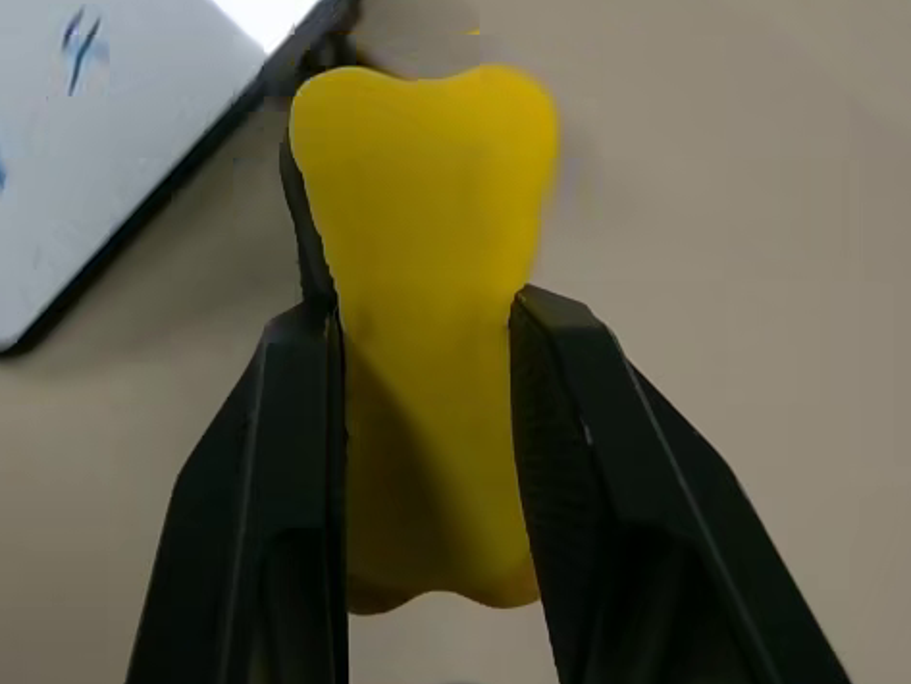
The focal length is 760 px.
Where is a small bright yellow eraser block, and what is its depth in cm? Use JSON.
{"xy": [426, 172], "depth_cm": 9.6}
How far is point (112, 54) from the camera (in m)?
0.193
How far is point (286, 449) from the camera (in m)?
0.067
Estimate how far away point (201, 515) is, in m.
0.064
